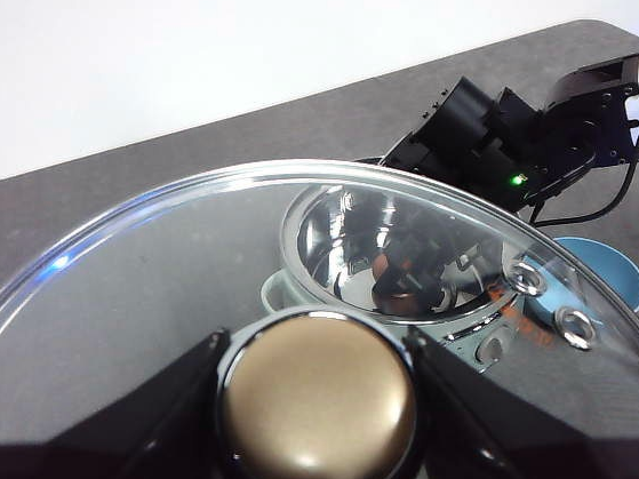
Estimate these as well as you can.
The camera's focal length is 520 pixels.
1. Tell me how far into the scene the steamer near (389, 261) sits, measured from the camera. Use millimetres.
210 millimetres
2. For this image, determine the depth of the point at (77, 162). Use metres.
0.867 metres
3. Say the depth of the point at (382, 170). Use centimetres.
20.2 centimetres
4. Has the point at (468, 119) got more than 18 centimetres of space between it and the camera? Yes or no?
yes
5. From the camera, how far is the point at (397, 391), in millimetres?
106 millimetres
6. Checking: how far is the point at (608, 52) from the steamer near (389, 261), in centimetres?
102.8 centimetres
